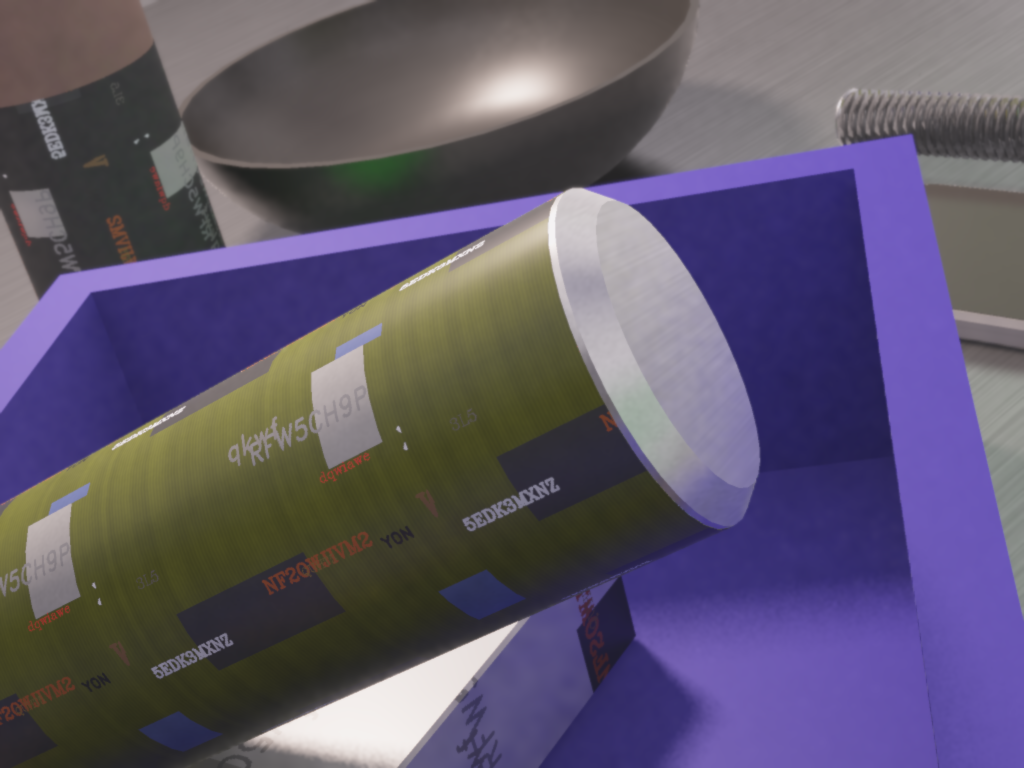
> Could you estimate how far the bowl at (431,96) is from the camera?
[a] 63.0 cm
[b] 92.9 cm
[a]
> Between the bowl at (431,96) and the spot at (943,150), how far is it?
[a] 36.2 cm
[b] 12.9 cm
[c] 21.6 cm
[c]
> Which object, the spot at (981,27) or the spot at (141,42), has more distance to the camera?
[a] the spot at (981,27)
[b] the spot at (141,42)
[a]
> I'd like the distance from the camera to the spot at (471,324).
[a] 92.0 cm
[b] 10.6 cm
[c] 21.8 cm
[d] 44.7 cm
[c]
> how far apart the spot at (749,633) and the spot at (471,324)
[a] 9.3 cm
[b] 13.8 cm
[b]
> between the spot at (749,633) and the spot at (948,423) which is further from camera
[a] the spot at (749,633)
[b] the spot at (948,423)
[a]
